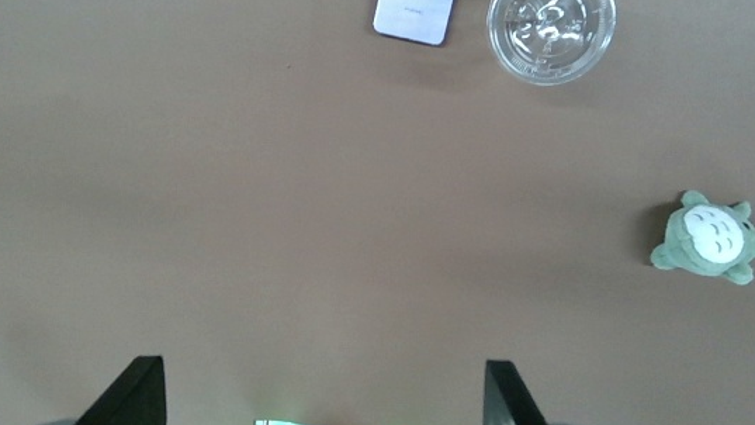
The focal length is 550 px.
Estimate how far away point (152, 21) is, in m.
0.586
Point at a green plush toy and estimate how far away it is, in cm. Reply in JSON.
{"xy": [710, 239], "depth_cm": 55.1}
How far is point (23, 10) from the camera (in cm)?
59.1
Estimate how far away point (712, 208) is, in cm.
56.9
